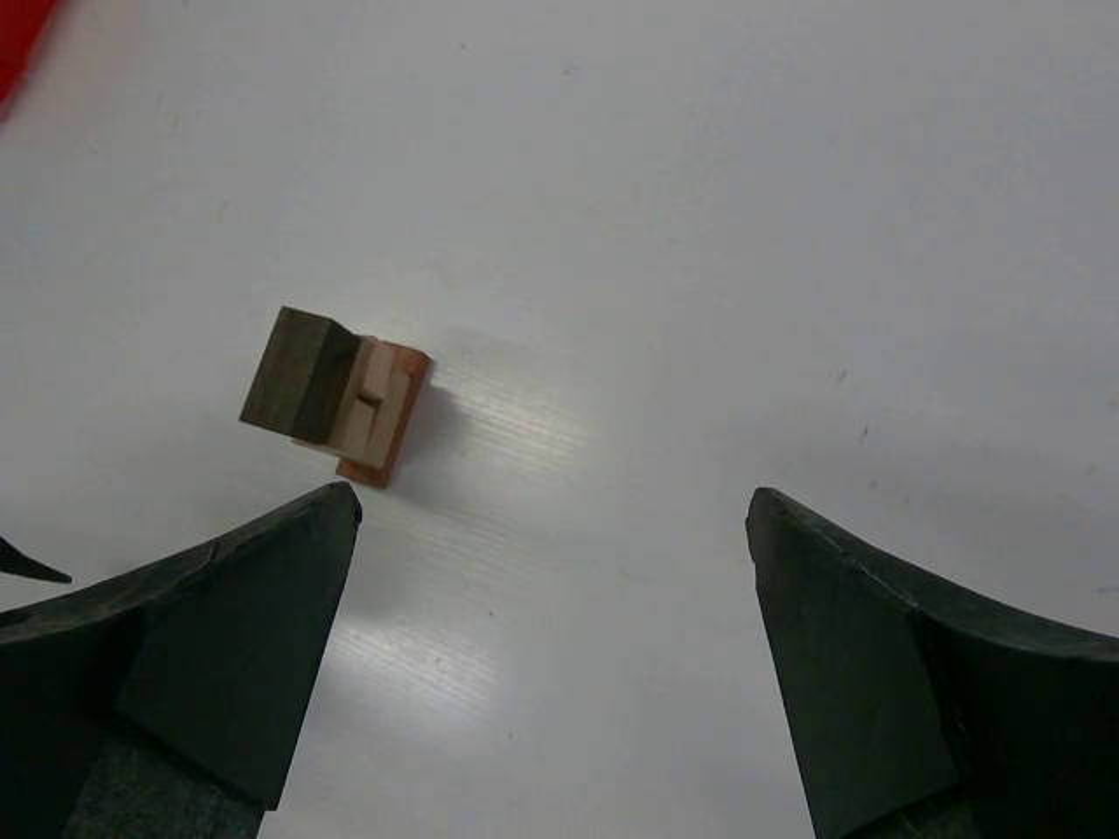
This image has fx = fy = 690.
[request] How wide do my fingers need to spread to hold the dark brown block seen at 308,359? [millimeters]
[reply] About 41 mm, judging by the image.
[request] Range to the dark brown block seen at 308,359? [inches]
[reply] Around 12.8 in.
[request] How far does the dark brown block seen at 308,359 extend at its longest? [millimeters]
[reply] Maybe 58 mm.
